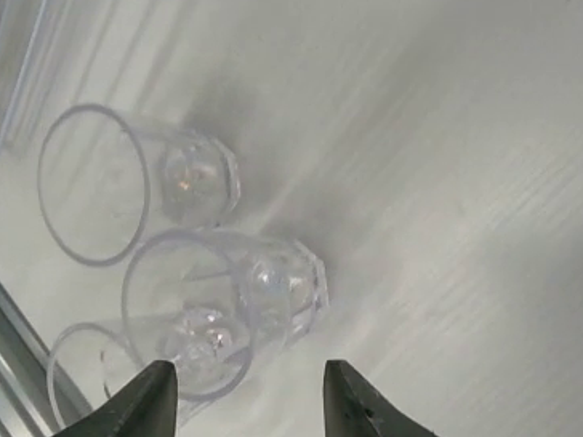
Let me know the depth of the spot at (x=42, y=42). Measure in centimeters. 35.8cm
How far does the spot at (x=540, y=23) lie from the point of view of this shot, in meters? 0.227m
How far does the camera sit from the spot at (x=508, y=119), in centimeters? 23.4cm
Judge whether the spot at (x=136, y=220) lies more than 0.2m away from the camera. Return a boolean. True
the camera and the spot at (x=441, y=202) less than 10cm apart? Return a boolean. False
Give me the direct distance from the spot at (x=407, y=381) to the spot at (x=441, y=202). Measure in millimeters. 76mm
